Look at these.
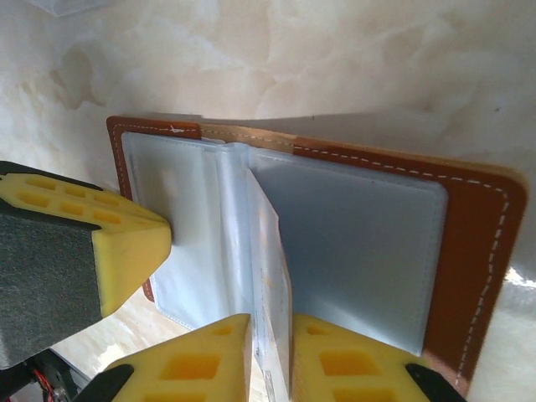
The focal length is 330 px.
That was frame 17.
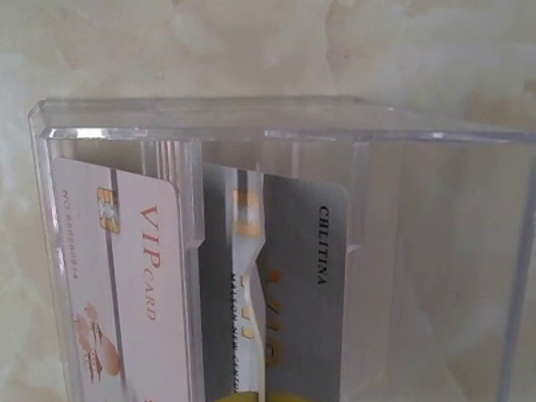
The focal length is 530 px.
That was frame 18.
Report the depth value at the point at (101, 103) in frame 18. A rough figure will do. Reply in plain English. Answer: By my estimate, the point at (101, 103) in frame 18 is 15 cm from the camera.
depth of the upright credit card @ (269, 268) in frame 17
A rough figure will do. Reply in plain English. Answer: The z-distance from the camera to the upright credit card @ (269, 268) in frame 17 is 11 cm.
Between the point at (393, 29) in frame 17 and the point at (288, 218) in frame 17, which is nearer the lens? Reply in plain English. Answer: Comparing the point at (288, 218) in frame 17 with the point at (393, 29) in frame 17, the nearer to the camera is the point at (393, 29) in frame 17.
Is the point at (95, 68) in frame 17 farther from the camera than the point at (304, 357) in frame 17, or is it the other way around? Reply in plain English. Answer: Of the point at (95, 68) in frame 17 and the point at (304, 357) in frame 17, the more remote from the camera is the point at (95, 68) in frame 17.
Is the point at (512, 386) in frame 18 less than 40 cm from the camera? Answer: Yep
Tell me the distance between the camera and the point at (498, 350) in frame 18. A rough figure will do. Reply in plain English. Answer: The point at (498, 350) in frame 18 appears at a camera distance of 18 cm.
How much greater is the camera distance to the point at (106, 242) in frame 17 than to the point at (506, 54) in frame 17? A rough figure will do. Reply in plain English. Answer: The offset in depth of the point at (106, 242) in frame 17 relative to the point at (506, 54) in frame 17 is 4 cm.
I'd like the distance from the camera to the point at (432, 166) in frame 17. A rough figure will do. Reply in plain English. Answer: The point at (432, 166) in frame 17 appears at a camera distance of 9 cm.
